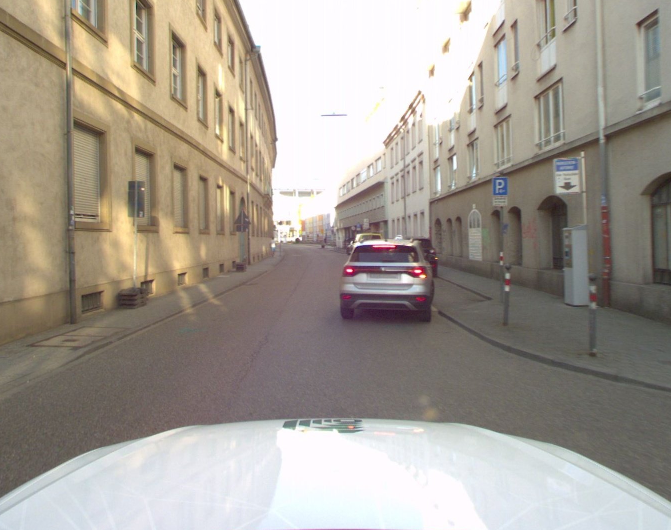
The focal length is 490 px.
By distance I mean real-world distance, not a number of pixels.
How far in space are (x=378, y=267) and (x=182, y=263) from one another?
921cm

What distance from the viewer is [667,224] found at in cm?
848

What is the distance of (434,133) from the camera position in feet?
86.3

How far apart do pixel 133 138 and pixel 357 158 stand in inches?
1859

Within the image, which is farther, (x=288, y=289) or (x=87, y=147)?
(x=288, y=289)

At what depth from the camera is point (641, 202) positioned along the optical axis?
895 cm

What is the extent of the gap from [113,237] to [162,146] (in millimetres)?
4142

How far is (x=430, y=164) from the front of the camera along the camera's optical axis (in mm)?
27304

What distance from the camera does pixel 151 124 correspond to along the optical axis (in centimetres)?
1331

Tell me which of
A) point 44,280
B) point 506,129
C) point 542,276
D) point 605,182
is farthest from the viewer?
point 506,129

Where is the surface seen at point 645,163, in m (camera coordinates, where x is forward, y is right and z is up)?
(8.69, 5.43, 1.79)

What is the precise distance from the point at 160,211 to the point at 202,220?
4931mm

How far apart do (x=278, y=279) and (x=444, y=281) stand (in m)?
6.06

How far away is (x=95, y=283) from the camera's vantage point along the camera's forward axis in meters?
10.3

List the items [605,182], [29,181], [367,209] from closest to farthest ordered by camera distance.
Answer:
[29,181], [605,182], [367,209]

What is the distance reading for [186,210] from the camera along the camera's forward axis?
16466 millimetres

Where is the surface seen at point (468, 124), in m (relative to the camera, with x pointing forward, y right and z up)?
(19.62, 5.34, 5.66)

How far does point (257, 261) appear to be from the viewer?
29.5m

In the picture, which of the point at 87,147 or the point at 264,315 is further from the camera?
the point at 87,147

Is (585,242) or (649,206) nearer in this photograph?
(649,206)

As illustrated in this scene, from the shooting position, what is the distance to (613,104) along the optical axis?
9541 millimetres

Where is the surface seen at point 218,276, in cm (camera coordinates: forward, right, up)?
(1927, -474, -40)

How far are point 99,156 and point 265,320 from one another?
5.43 metres
